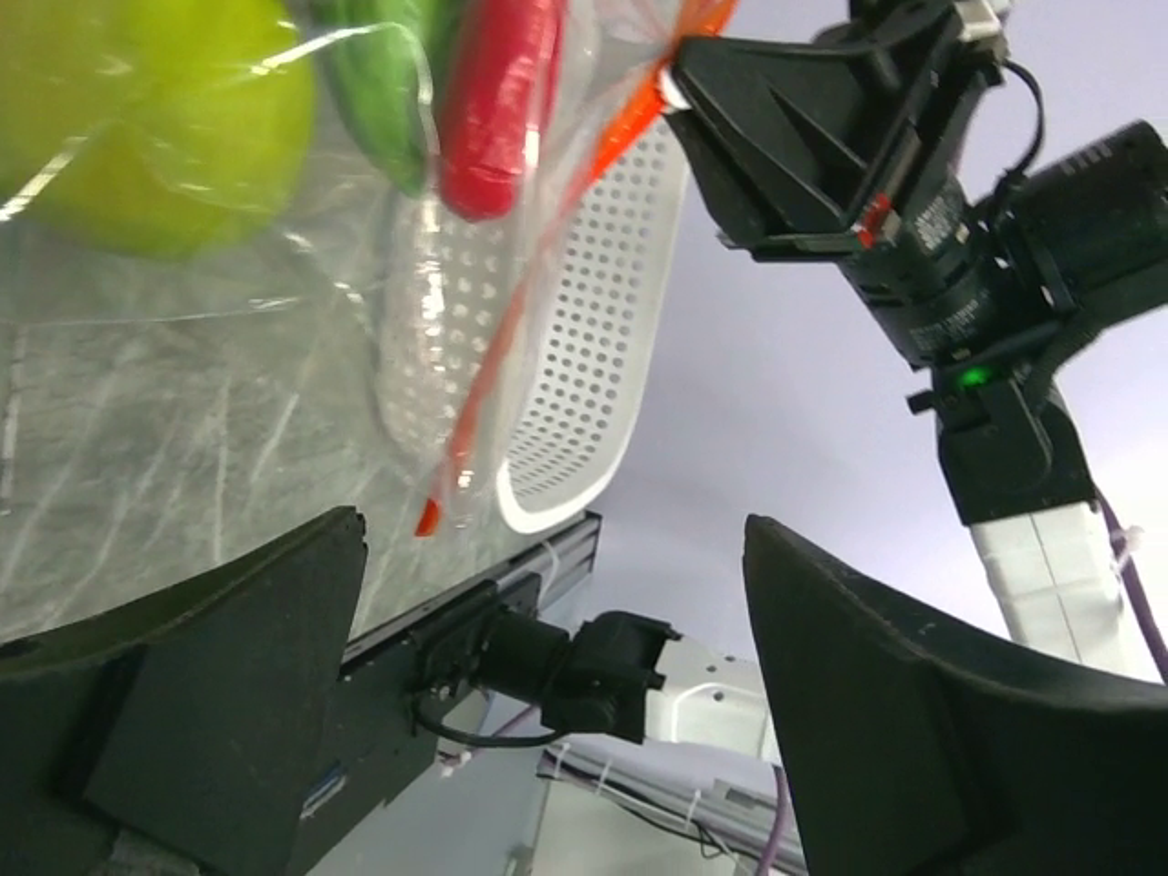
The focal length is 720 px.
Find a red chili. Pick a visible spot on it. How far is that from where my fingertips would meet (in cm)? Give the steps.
Where the fingertips would meet: pixel (552, 527), depth ~ 14.9 cm
Red chili: pixel (508, 41), depth ~ 17.1 cm
Forward = object depth - fingertip depth = 17.1 - 14.9 = 2.2 cm
Right of the fingertips ~ -1.2 cm
Down from the fingertips ~ -11.4 cm
Total distance = sqrt(forward**2 + right**2 + down**2) = sqrt(2.2**2 + (-1.2)**2 + (-11.4)**2) = 11.7 cm
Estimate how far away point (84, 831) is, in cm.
6.9
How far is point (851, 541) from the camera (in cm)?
75.1
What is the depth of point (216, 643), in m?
0.089
